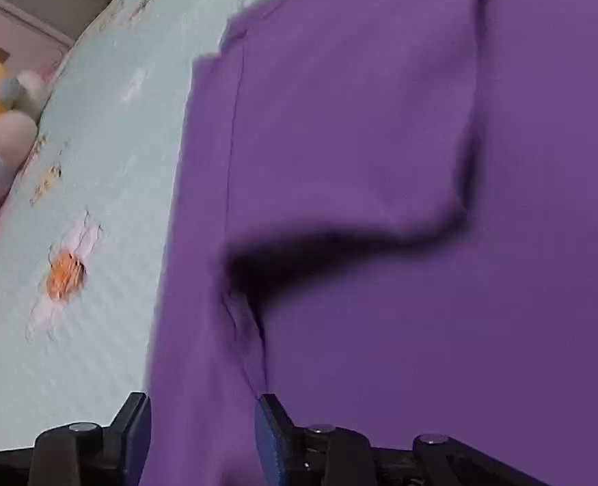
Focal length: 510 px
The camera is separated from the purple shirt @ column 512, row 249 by 15 cm.
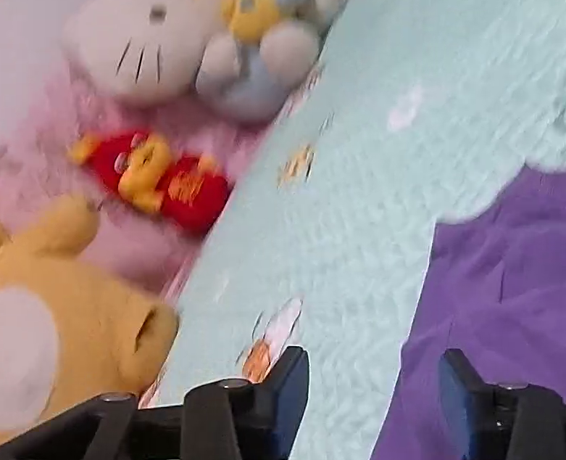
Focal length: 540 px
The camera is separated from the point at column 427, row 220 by 32 cm.
